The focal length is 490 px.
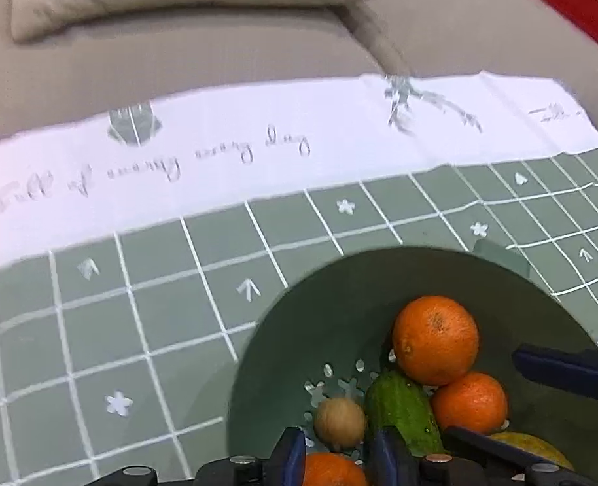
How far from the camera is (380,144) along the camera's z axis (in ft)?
1.383

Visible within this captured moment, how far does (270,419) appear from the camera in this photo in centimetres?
21.5

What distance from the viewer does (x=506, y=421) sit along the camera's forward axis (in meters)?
0.242

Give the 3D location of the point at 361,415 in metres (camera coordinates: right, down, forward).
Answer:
(0.031, 0.087, 0.235)

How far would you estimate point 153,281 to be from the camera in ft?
0.978

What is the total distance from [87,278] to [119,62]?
0.270 metres

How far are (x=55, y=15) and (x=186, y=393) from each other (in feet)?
1.489

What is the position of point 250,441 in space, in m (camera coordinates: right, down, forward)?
(-0.021, 0.081, 0.188)

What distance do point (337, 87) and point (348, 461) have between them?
14.57 inches

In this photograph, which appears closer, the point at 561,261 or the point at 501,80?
the point at 561,261

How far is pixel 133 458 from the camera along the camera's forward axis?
224 millimetres

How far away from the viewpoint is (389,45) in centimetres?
58.5

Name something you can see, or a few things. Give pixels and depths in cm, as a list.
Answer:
- small tan ball (339, 422): 22.8 cm

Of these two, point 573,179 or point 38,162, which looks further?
point 573,179

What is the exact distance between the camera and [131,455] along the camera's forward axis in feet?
0.737

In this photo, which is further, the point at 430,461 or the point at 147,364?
the point at 147,364

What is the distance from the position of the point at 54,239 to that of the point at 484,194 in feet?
1.121

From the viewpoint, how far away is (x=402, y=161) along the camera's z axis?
41.0 cm
